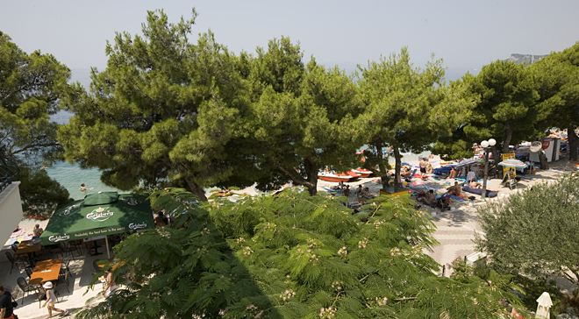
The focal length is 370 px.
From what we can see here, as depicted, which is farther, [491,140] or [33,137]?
[491,140]

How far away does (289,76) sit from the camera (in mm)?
15797

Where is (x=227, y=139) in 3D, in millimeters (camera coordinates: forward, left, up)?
(12906, 2154, 688)

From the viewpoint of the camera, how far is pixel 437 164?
34.4m

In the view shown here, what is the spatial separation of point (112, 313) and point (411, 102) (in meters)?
14.7

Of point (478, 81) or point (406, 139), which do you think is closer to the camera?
point (406, 139)

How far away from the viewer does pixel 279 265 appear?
5.85m

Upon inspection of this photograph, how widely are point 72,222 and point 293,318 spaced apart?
10.3 meters

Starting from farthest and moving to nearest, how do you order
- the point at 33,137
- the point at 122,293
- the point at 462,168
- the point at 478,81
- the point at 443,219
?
the point at 462,168 → the point at 478,81 → the point at 443,219 → the point at 33,137 → the point at 122,293

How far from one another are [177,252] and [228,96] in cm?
831

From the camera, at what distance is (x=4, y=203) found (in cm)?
909

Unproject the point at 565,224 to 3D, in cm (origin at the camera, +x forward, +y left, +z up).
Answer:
(862, -642, -152)

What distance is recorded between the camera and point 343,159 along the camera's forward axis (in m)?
15.6

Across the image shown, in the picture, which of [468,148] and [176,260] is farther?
[468,148]

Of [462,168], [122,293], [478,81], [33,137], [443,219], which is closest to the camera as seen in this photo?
[122,293]

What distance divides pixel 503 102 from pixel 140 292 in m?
23.6

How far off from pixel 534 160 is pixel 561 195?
21.9 metres

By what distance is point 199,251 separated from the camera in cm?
610

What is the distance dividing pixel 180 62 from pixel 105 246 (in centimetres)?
795

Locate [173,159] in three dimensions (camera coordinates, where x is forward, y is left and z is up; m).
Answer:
(12.19, 3.82, -0.01)

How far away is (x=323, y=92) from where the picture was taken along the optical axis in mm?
15703

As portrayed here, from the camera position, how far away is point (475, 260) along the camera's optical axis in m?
10.5

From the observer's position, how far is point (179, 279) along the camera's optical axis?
5.81 meters
